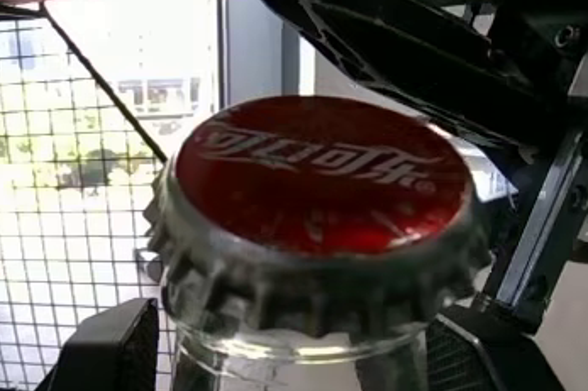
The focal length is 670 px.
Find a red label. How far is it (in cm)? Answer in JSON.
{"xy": [297, 175], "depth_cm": 7.5}
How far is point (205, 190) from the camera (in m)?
0.072
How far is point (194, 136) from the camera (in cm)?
8.0
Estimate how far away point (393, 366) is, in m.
0.074
